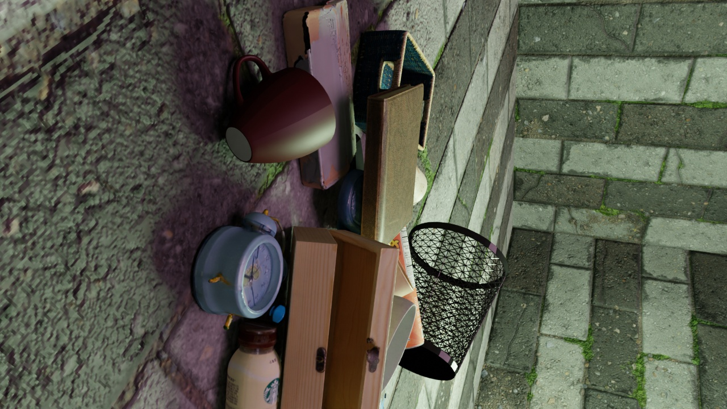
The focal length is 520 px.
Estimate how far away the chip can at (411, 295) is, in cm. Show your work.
Opposite edges: (398, 233), (415, 347)
Real span across the line of sight: about 19.5 cm
Span in pixels = sqrt((415 - 398)^2 + (347 - 233)^2) = 115 px
Distance = focal length * real span / span in pixels = 520 * 19.5 / 115 = 88.2 cm
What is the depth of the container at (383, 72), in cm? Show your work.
Opposite edges: (362, 33), (423, 150)
Real span across the line of sight: about 21.2 cm
Span in pixels = sqrt((423 - 362)^2 + (150 - 33)^2) = 132 px
Distance = focal length * real span / span in pixels = 520 * 21.2 / 132 = 83.5 cm
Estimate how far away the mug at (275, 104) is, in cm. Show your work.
Opposite edges: (227, 127), (336, 126)
Real span across the line of sight: about 10.5 cm
Span in pixels = sqrt((336 - 227)^2 + (127 - 126)^2) = 109 px
Distance = focal length * real span / span in pixels = 520 * 10.5 / 109 = 50.1 cm
